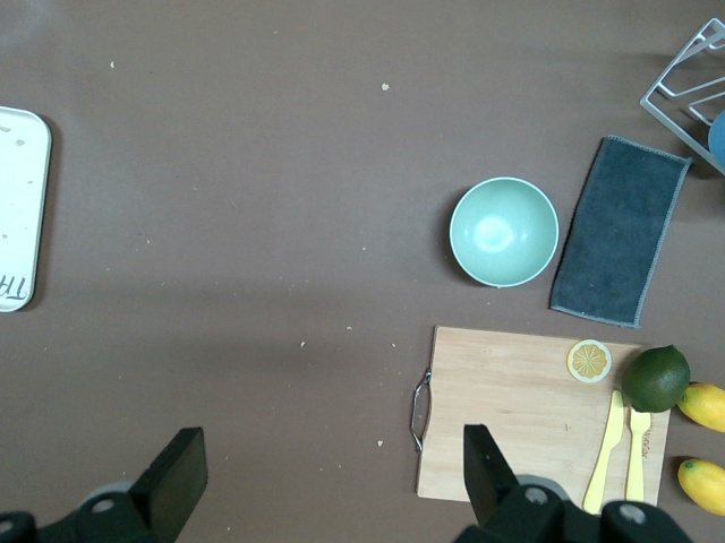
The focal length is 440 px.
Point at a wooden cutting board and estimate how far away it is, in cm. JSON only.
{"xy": [510, 384], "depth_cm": 57.6}
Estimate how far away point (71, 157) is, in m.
0.57
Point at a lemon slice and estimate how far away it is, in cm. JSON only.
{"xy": [590, 359], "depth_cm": 57.3}
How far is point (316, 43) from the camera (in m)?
0.56
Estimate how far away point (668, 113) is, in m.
0.57
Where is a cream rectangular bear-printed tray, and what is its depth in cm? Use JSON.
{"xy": [24, 130], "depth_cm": 56.2}
